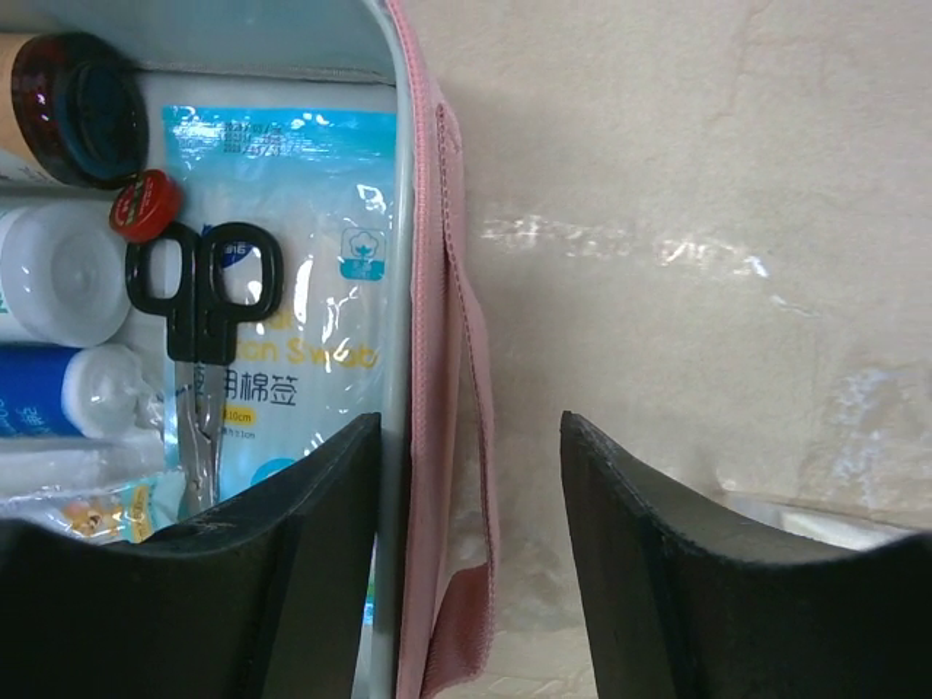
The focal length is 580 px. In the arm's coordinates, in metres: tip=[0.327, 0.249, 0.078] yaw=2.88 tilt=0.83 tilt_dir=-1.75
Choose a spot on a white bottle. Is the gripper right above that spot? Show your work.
White bottle: pixel (63, 287)
Going straight down, the gripper lands at: (486, 402)
Offset right in the image ≈ -0.125 m
Offset up in the image ≈ 0.038 m
Image right, in the arm's axes = (cos(yaw), sin(yaw)) = (cos(2.88), sin(2.88)) = (-0.966, 0.259)
Image up, in the arm's axes = (-sin(yaw), cos(yaw)) = (-0.259, -0.966)
Move = offset right × image right + offset up × image up = -0.125 × (-0.966, 0.259) + 0.038 × (-0.259, -0.966) = (0.111, -0.069) m
New position = tip + move = (0.327, 0.249) + (0.111, -0.069) = (0.438, 0.180) m
Distance to move = √(0.111² + (-0.069)²) = 0.131 m
Lined up (within 0.02 m)? 0.131 ≥ 0.02, so no
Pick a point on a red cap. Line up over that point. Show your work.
Red cap: pixel (147, 204)
Going straight down, the gripper lands at: (486, 402)
Offset right in the image ≈ -0.106 m
Offset up in the image ≈ 0.065 m
Image right, in the arm's axes = (cos(yaw), sin(yaw)) = (cos(2.88), sin(2.88)) = (-0.966, 0.259)
Image up, in the arm's axes = (-sin(yaw), cos(yaw)) = (-0.259, -0.966)
Move = offset right × image right + offset up × image up = -0.106 × (-0.966, 0.259) + 0.065 × (-0.259, -0.966) = (0.086, -0.090) m
New position = tip + move = (0.327, 0.249) + (0.086, -0.090) = (0.413, 0.159) m
Distance to move = √(0.086² + (-0.090)²) = 0.124 m
Lined up before the move (within 0.02 m)? 0.124 ≥ 0.02, so no
